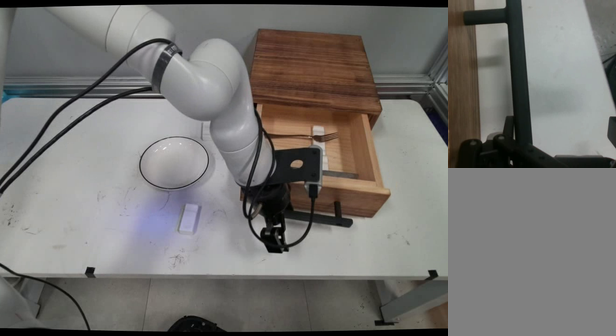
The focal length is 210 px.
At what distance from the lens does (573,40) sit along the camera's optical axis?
26.8 cm

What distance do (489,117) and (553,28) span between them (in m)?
0.136

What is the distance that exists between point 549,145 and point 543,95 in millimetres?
59

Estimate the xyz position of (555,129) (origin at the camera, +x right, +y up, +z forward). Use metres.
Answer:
(0.028, -0.053, 0.249)

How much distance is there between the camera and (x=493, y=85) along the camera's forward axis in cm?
25.3

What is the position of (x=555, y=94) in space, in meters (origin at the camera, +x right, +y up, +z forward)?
(0.028, -0.013, 0.256)

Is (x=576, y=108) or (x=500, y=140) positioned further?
(x=576, y=108)

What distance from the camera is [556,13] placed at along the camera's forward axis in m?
0.273

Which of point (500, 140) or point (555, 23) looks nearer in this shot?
point (500, 140)

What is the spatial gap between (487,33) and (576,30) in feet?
0.365

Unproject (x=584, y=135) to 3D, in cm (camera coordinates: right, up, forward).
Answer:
(6.1, -6.1, 25.0)

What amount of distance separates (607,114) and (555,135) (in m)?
0.066

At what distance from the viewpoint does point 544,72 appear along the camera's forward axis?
25.9 centimetres

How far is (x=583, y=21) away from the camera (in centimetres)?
27.3

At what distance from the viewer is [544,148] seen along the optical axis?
24.6 cm

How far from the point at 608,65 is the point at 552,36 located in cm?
51.7

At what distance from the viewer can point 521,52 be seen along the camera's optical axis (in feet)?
0.516

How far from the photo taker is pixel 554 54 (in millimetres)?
264

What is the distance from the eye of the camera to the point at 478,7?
0.885 feet

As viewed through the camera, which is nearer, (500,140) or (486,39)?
(500,140)
